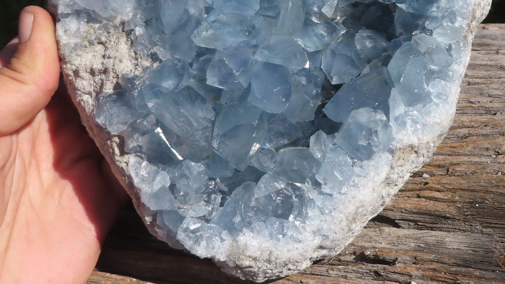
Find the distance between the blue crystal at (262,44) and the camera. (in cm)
The blue crystal at (262,44) sits about 30.4 centimeters away.

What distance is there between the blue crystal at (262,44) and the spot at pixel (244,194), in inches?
Around 2.4 inches, point to point.

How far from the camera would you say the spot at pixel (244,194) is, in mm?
Estimated at 300 millimeters.

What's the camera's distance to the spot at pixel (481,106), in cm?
The camera is 37.9 centimeters from the spot at pixel (481,106).

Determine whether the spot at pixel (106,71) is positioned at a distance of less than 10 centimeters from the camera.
No

